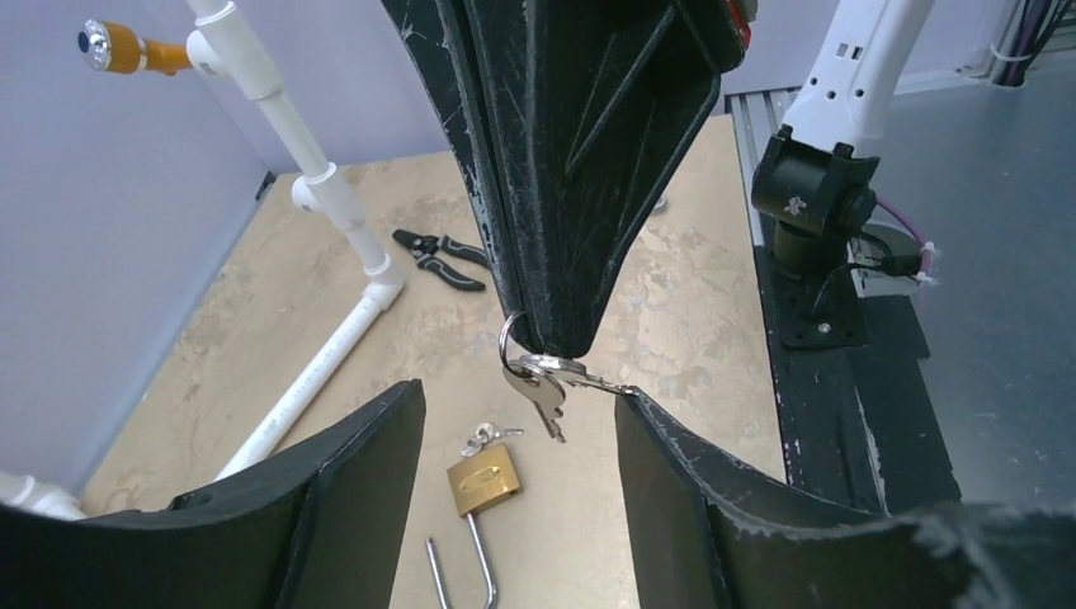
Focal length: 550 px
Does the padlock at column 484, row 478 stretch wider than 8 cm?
no
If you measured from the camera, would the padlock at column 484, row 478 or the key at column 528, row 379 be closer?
the key
